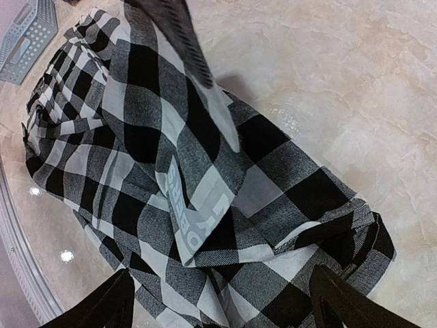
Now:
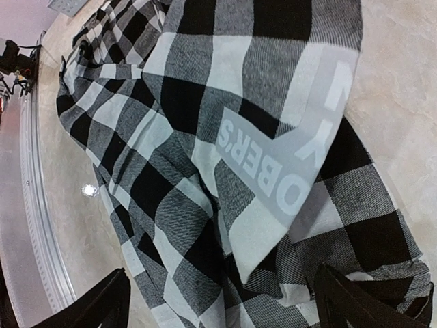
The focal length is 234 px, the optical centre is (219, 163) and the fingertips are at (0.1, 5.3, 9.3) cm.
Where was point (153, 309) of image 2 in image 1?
[158, 317]
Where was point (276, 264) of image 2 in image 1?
[237, 235]
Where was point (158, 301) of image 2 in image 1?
[160, 308]
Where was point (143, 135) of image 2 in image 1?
[111, 172]
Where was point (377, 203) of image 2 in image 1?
[303, 166]
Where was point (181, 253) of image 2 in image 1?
[166, 254]
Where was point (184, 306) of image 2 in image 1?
[183, 303]
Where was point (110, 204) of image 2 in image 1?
[97, 239]
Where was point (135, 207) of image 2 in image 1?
[119, 232]
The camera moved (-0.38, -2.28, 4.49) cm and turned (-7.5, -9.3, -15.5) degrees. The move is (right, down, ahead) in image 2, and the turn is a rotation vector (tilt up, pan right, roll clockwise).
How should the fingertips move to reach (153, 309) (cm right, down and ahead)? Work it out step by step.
In image 1: (158, 317)
Lens distortion: significant, but it mostly cancels in the depth
Without the rotation = (158, 317) rotated by (7.5, 9.3, 15.5) degrees = (169, 258)
Shift in y = 258 − 309 = -51 px
Pixels from centre = 258 − 163 = 95 px
Depth = (focal length × move down − pixels from centre × move ahead) ÷ shift = (234 × (-2.28) − 95 × 4.49) ÷ (-51) = (-533.52 − 426.55) ÷ (-51) = -960.07 ÷ (-51) = 18.8 cm
Right of the camera ≈ -6.4 cm
Down from the camera ≈ 14.0 cm
Offset = (right, down, depth) − fingertips = (-6.4, 14.0, 18.8) − (0.1, 5.3, 9.3) = (-6.5, 8.7, 9.5) cm
Is that point where the fingertips would close? no
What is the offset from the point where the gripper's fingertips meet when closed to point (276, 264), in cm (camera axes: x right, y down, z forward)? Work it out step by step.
In image 1: (237, 235)
Lens distortion: too large to triangulate
Estimated depth ≈ 13.0 cm
Right of the camera ≈ 3.5 cm
Down from the camera ≈ 6.1 cm
Offset = (right, down, depth) − fingertips = (3.5, 6.1, 13.0) − (0.1, 5.3, 9.3) = (3.4, 0.8, 3.7) cm
Is that point where the fingertips would close? no
